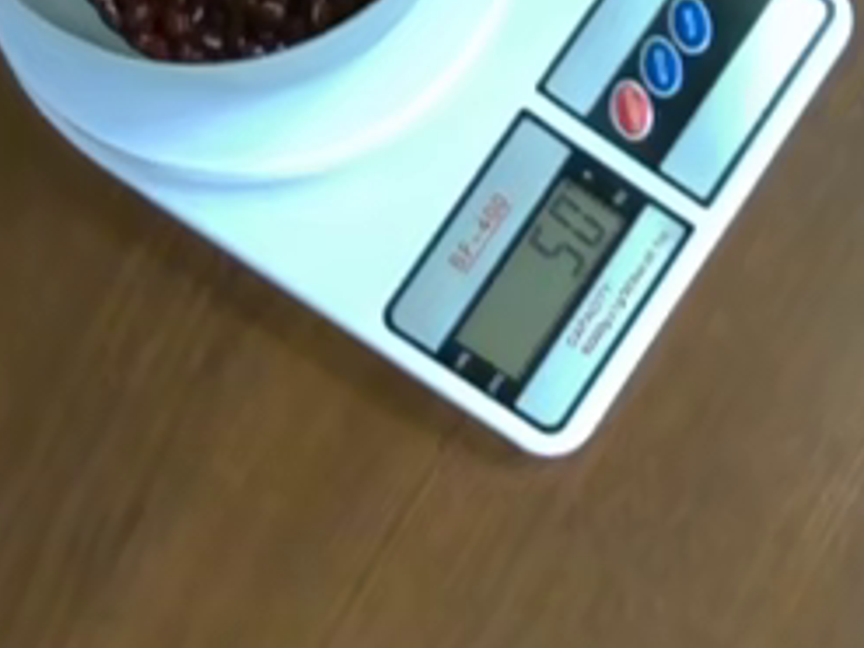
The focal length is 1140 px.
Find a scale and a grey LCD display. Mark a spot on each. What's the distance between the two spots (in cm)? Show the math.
Scale: pixel (491, 208), depth ≈ 29.9 cm
Grey LCD display: pixel (575, 229), depth ≈ 30.1 cm
Difference across the image ≈ 2.3 cm
Depth difference = 30.1 - 29.9 = 0.2 cm
Total distance = sqrt(difference across the image^2 + depth difference^2) = sqrt(2.3^2 + 0.2^2) = 2.3 cm
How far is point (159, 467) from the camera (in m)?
0.31
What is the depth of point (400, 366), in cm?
31.6
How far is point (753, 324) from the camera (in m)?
0.32
